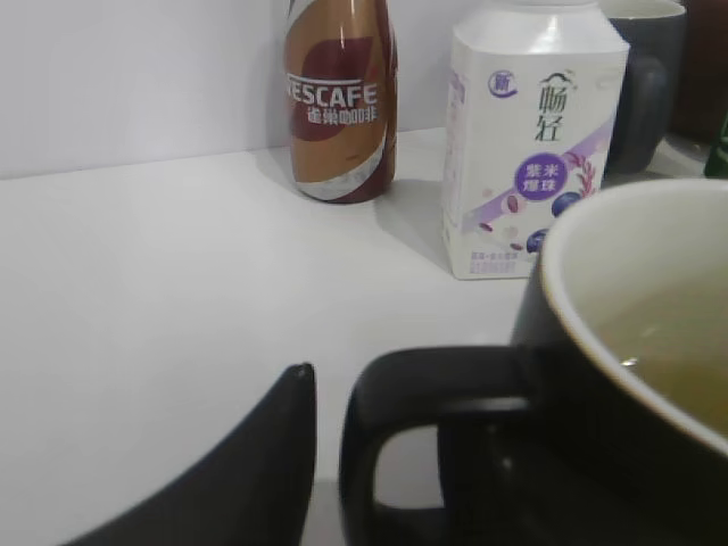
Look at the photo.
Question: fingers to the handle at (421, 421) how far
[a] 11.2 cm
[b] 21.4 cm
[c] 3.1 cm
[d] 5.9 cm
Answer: c

